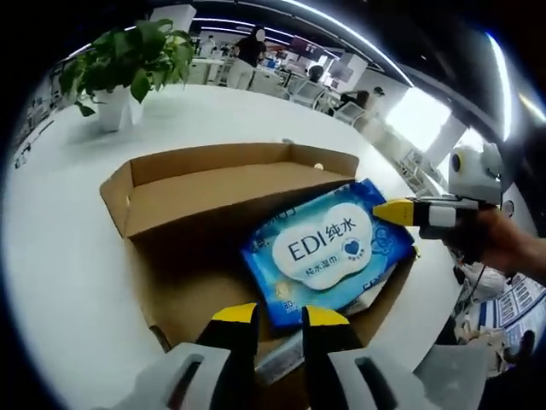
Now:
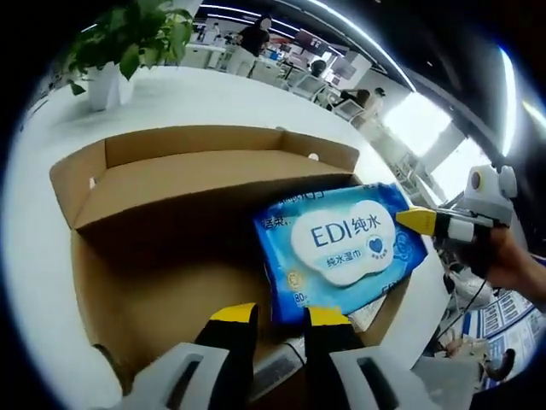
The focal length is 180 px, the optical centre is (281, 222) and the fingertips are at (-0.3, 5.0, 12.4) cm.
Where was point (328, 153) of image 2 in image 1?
[331, 161]
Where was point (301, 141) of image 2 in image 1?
[307, 152]
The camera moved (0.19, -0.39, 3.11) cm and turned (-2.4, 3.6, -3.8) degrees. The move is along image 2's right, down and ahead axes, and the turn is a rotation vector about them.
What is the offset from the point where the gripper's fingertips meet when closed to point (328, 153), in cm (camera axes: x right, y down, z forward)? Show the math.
Match in image 1: (331, 161)
Lens distortion: small
Without the rotation = (331, 161) rotated by (2.4, -3.6, 3.8) degrees = (324, 157)
Shift in x = 324 - 328 = -4 px, too small to triangulate
Depth by eye: about 26.3 cm
Right of the camera: about 7.6 cm
Down from the camera: about -11.0 cm
From the fingertips = (right, down, depth) - fingertips = (7.6, -11.0, 26.3) - (-0.3, 5.0, 12.4) = (7.9, -16.0, 13.9) cm
Is that point where the fingertips would close? no
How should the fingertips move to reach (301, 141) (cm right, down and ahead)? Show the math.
Match in image 1: (307, 152)
Lens distortion: small
Without the rotation = (307, 152) rotated by (2.4, -3.6, 3.8) degrees = (301, 145)
Shift in y = 145 - 141 = 4 px, too small to triangulate
Depth by eye: about 28.9 cm
Right of the camera: about 3.5 cm
Down from the camera: about -14.1 cm
From the fingertips = (right, down, depth) - fingertips = (3.5, -14.1, 28.9) - (-0.3, 5.0, 12.4) = (3.8, -19.1, 16.5) cm
Is that point where the fingertips would close? no
